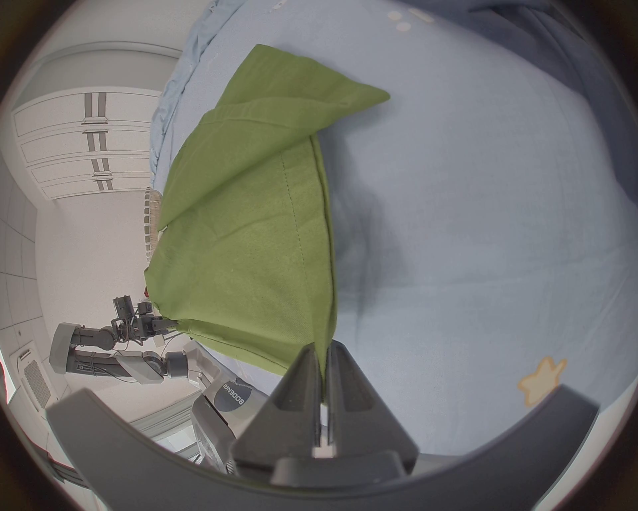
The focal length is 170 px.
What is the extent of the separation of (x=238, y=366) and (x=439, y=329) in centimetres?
29.5

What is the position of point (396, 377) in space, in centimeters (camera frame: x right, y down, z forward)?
(5.2, 8.0, 9.3)

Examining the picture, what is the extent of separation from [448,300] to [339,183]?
8.7 cm

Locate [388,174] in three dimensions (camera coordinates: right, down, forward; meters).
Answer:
(0.036, -0.042, 0.080)

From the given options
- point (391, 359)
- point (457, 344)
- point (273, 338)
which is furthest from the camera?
point (273, 338)

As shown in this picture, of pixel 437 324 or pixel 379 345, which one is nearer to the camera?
pixel 437 324

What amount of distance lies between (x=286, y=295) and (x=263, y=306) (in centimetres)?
2.8

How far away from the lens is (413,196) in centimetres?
7.5

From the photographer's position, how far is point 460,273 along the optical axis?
0.220 ft

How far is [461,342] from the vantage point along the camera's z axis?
6.9 cm

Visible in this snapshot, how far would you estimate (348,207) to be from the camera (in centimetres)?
9.6

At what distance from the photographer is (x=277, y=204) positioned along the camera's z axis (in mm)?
113

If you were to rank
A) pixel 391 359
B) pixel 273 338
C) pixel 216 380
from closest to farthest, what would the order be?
pixel 391 359
pixel 273 338
pixel 216 380

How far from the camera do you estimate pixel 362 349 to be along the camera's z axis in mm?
105

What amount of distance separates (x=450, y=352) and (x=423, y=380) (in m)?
0.027

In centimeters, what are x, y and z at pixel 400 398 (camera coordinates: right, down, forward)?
(5.8, 9.9, 9.2)

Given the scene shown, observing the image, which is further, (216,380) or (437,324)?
(216,380)

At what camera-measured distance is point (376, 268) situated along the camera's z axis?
0.302 ft

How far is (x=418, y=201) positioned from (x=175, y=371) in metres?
0.656

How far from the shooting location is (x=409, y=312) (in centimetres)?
8.4

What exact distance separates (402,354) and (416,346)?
10 mm

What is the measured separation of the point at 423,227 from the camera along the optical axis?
7.5cm
